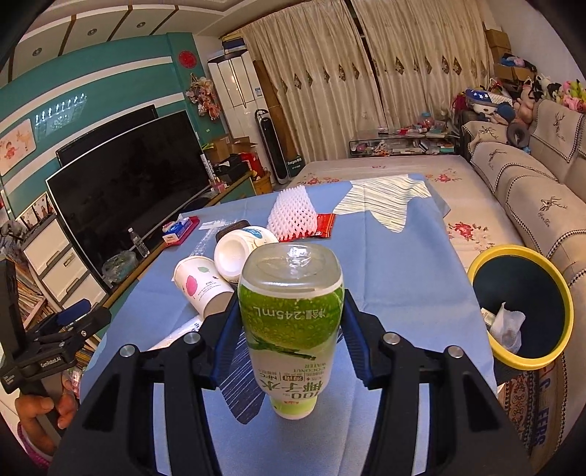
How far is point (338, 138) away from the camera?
259.6 cm

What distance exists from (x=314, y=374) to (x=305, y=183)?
2.069 meters

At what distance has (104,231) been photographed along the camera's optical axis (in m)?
1.234

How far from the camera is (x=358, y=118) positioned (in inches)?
95.53

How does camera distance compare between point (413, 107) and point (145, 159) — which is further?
point (413, 107)

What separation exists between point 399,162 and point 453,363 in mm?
2271

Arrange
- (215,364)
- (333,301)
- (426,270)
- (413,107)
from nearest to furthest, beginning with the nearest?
(215,364)
(333,301)
(426,270)
(413,107)

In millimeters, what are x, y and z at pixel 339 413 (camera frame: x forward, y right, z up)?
(153, 44, -154)

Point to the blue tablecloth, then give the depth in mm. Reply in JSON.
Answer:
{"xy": [395, 263], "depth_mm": 278}

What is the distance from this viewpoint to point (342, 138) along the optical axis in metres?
2.594

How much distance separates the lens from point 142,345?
27.5 cm

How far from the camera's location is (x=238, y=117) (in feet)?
7.689

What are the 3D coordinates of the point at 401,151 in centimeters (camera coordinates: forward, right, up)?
(205.3, 118.2, 94.4)

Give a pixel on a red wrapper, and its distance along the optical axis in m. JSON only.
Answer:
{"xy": [324, 225], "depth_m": 0.387}

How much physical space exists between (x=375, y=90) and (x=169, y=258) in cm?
278.6

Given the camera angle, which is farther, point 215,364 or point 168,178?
point 168,178

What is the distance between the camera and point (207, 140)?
7.567 feet

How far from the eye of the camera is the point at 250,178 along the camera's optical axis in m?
2.337

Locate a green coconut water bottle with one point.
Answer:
[289,329]

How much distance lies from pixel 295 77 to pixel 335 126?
32.37 inches

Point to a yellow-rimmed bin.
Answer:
[521,308]
